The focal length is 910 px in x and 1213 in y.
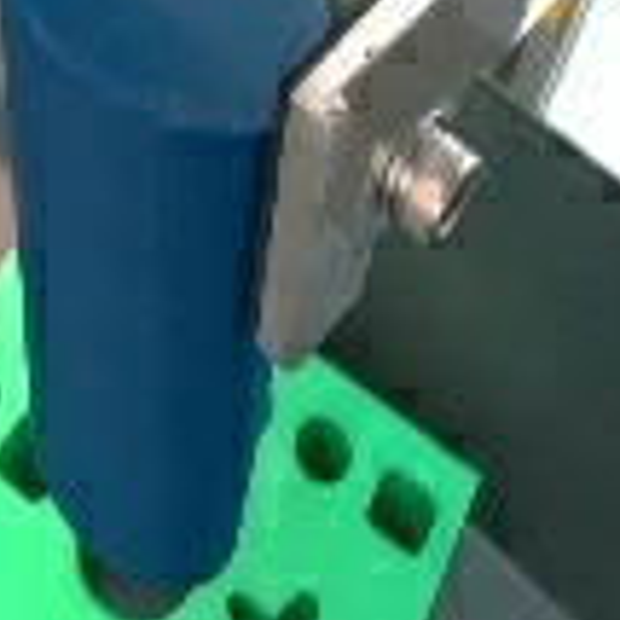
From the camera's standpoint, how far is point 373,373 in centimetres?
47.5

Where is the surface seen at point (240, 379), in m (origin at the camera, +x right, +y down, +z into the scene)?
(-0.012, 0.009, 0.154)

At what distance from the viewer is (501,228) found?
0.418m

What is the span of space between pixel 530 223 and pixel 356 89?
1.037ft

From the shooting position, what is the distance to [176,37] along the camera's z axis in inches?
4.84

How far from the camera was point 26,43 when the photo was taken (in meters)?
0.118

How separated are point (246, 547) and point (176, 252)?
0.894ft

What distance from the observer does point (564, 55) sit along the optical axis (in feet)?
1.506

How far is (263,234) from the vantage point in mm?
128

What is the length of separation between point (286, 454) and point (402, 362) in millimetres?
83

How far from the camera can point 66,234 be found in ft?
0.424

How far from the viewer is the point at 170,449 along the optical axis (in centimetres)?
15.7

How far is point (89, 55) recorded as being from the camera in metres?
0.115

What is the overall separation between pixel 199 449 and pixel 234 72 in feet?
0.189

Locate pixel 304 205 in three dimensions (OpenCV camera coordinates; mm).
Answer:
(-1, -10, 115)

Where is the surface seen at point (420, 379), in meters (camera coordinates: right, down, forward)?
(0.052, 0.026, 0.463)

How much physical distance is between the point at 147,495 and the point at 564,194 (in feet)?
0.908

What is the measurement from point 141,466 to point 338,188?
0.066m
